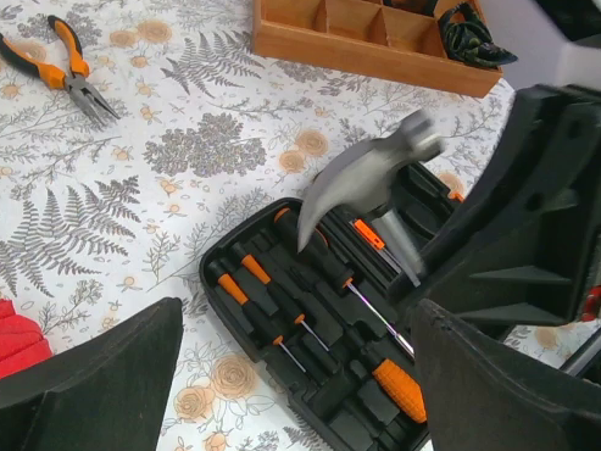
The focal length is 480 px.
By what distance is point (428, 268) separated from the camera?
22.7 cm

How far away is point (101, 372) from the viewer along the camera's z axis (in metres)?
0.090

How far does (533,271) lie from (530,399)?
0.523 feet

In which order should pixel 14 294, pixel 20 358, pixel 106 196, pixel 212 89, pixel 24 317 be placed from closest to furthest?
pixel 20 358 < pixel 24 317 < pixel 14 294 < pixel 106 196 < pixel 212 89

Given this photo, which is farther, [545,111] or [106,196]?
[106,196]

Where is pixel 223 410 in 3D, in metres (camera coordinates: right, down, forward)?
(-0.065, 0.156, 0.393)

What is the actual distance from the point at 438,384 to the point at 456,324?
0.016 metres

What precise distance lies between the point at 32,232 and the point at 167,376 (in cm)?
35.6

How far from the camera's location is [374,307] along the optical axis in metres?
0.454

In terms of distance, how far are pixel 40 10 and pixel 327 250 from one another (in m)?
0.434

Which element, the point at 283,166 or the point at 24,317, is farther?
the point at 283,166

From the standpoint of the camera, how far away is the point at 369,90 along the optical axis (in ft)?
2.112

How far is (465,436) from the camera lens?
0.099m

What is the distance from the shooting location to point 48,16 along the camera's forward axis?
55.4 cm

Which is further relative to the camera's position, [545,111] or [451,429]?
[545,111]

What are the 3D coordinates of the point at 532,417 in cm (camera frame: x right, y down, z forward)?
(3.5, 2.9, 7.0)

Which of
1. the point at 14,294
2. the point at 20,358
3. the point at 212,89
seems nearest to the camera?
the point at 20,358

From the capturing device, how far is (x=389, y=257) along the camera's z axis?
0.487 metres

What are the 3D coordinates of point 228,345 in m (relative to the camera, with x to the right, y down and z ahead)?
(-0.064, 0.108, 0.421)

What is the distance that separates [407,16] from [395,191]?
28.6 cm

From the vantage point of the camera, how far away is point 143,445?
0.112 meters

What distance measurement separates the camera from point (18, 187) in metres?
0.443

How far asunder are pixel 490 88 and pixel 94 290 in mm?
589
